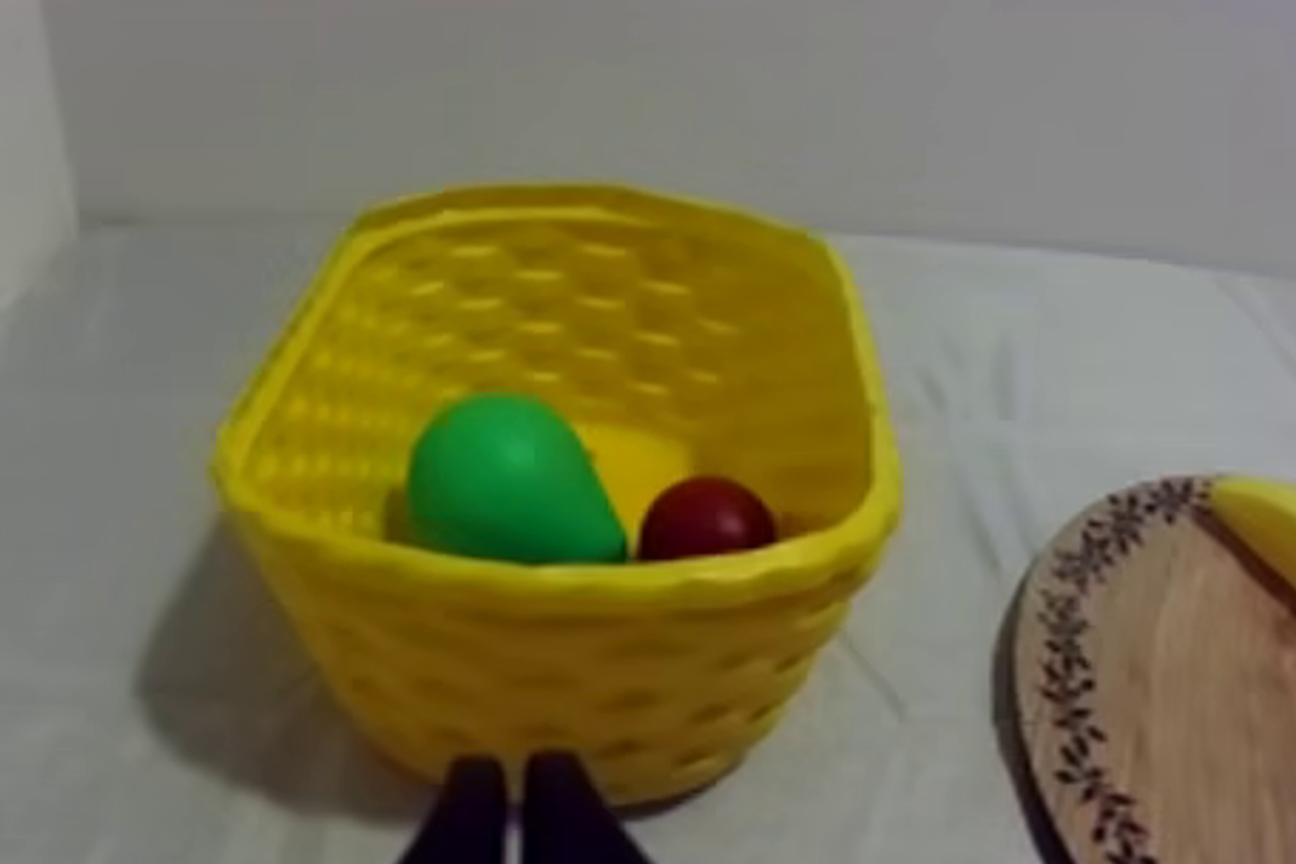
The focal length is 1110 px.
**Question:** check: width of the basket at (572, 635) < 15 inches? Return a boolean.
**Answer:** True

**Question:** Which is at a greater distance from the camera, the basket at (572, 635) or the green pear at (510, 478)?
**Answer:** The green pear

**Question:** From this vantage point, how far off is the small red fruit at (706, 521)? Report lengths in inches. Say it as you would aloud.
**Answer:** Thirteen inches

